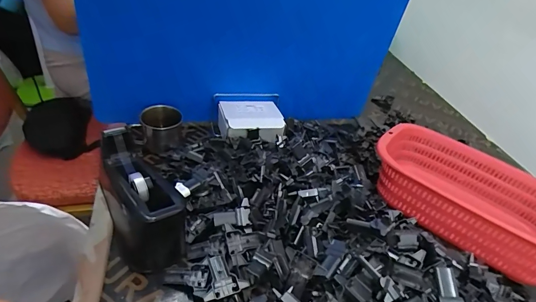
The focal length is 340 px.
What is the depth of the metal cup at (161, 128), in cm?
65.9
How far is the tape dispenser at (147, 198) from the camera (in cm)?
50.0
